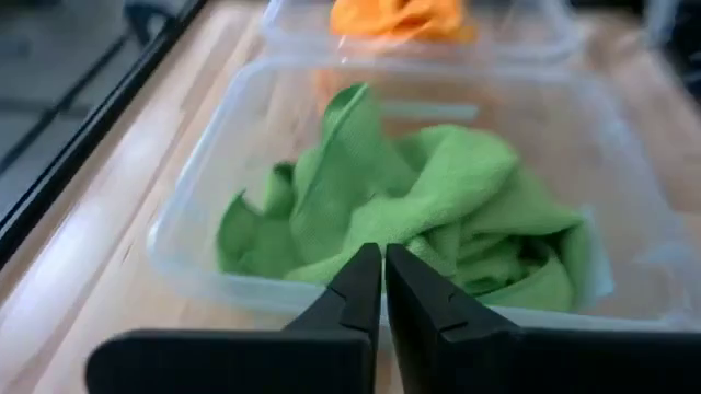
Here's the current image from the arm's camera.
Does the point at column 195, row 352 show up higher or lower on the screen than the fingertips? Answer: Lower
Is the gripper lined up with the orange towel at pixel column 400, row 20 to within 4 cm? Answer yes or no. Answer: No
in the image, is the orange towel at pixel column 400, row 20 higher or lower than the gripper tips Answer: Higher
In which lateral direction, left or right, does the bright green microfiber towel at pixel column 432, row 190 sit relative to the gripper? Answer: Right
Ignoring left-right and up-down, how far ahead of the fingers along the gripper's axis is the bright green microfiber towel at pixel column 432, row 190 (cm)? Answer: About 8.9 cm
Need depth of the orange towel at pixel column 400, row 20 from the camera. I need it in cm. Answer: About 28.3 cm
